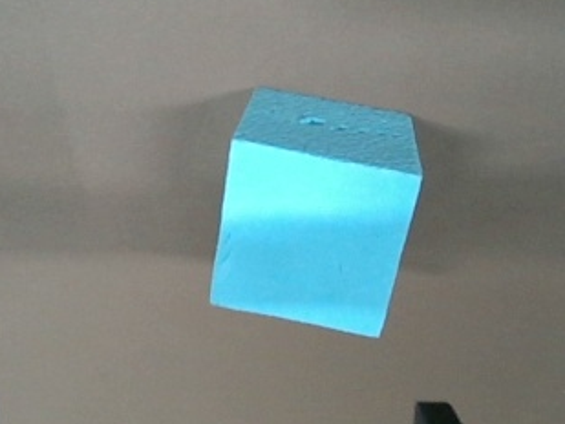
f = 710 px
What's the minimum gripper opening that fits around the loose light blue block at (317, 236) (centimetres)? 5.9 centimetres
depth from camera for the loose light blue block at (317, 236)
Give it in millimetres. 226 millimetres
